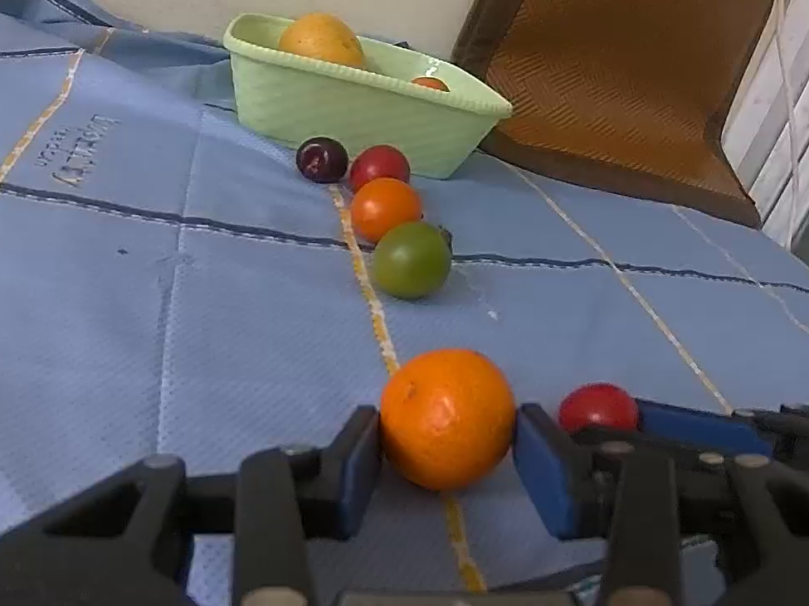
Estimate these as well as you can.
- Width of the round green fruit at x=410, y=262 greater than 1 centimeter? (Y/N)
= Y
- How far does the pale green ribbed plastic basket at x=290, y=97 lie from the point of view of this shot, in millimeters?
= 311
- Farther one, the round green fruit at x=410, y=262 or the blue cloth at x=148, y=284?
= round green fruit
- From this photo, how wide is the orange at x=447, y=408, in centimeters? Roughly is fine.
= 3
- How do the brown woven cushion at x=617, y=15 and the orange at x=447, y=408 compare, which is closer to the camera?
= orange
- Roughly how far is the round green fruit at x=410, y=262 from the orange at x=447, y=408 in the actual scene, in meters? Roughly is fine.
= 0.09
